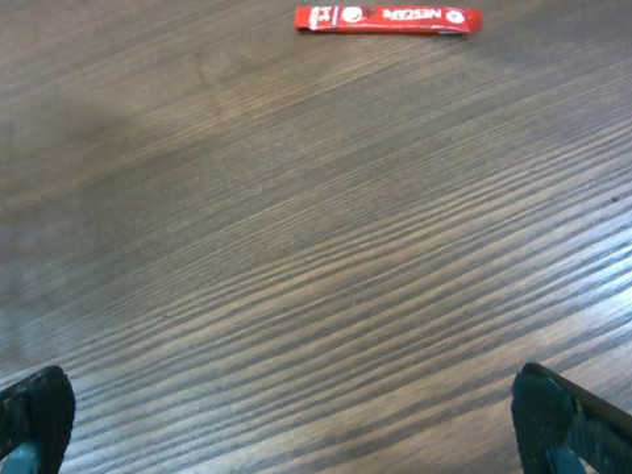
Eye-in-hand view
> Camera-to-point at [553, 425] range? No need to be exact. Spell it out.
eight centimetres
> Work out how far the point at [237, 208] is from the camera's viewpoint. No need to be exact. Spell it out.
twenty-eight centimetres
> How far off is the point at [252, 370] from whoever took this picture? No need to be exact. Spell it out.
twenty-three centimetres
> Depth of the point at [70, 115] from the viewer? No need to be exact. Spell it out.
thirty-four centimetres
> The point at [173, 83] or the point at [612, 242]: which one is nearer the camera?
the point at [612, 242]
